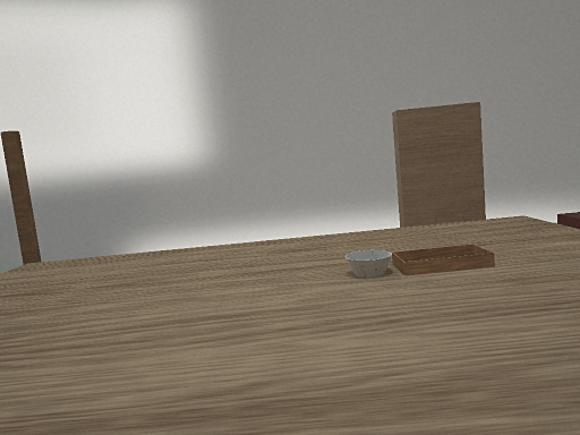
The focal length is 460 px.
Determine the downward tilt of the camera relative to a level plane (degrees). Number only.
7
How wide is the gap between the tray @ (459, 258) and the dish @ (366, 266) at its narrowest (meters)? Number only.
0.010
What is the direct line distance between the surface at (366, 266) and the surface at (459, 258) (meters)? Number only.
0.119
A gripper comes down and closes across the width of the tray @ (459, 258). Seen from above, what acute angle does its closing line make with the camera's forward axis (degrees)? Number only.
1
